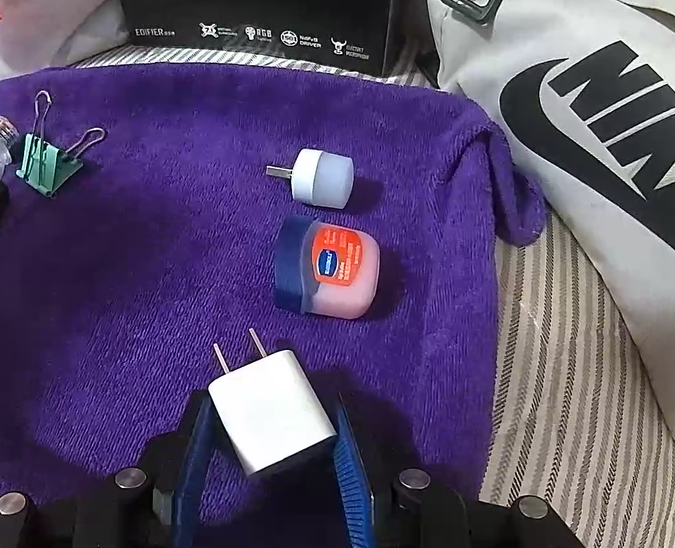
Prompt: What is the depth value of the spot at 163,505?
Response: approx. 61 mm

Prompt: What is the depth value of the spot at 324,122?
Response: approx. 179 mm

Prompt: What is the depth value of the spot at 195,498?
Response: approx. 74 mm

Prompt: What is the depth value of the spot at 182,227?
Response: approx. 160 mm

